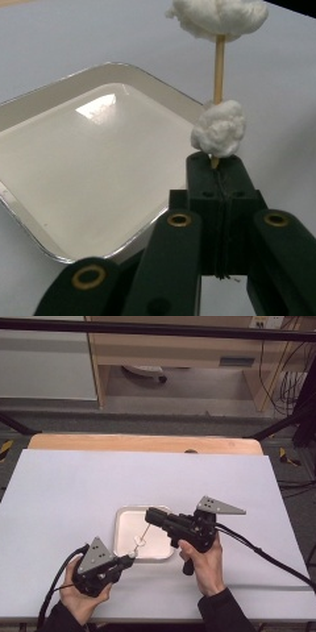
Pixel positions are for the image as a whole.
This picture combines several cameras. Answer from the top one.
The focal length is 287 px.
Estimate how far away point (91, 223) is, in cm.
17.0
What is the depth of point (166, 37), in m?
0.349
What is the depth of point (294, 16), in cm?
43.5
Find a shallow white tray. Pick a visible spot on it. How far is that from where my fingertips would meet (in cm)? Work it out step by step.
Where the fingertips would meet: at (206, 177), depth ≈ 11.4 cm
Shallow white tray: at (1, 119), depth ≈ 21.1 cm
Ahead = object depth − fingertip depth = 21.1 − 11.4 = 9.7 cm
Right of the fingertips ≈ -14.3 cm
Down from the fingertips ≈ -3.6 cm
Distance = √(ahead² + right² + down²) = √(9.7² + (-14.3)² + (-3.6)²) = 17.7 cm
